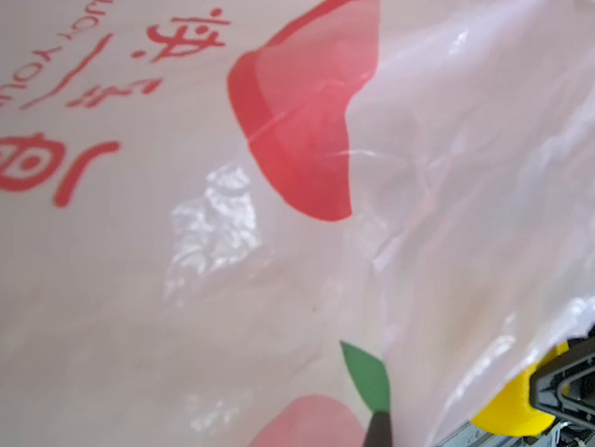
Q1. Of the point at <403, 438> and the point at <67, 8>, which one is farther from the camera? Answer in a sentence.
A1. As for the point at <67, 8> and the point at <403, 438>, the farther away is the point at <67, 8>.

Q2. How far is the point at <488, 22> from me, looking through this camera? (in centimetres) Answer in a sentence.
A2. The camera sees the point at <488, 22> at a depth of 8.3 centimeters.

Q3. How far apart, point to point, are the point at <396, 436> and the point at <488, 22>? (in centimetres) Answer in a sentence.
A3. The estimated distance from the point at <488, 22> to the point at <396, 436> is 8.0 centimeters.

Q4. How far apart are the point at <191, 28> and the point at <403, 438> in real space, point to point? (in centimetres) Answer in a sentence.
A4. A straight line from the point at <191, 28> to the point at <403, 438> would be 10.0 centimeters long.

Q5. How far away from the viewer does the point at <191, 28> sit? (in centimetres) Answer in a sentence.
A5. The point at <191, 28> lies at roughly 11.6 centimeters from the camera.

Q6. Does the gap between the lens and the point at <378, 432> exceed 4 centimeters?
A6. Yep

